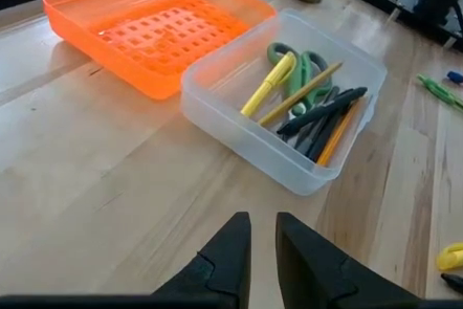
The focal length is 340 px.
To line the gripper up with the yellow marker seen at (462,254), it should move 16.1 centimeters right and 9.0 centimeters down.
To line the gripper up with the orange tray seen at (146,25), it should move 10.0 centimeters left and 7.7 centimeters up.
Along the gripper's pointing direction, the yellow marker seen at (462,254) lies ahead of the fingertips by 12.2 centimeters.
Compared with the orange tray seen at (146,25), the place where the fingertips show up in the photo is lower.
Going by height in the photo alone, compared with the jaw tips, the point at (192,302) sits lower.
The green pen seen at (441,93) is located 44.8 centimeters from the end effector's fingertips.
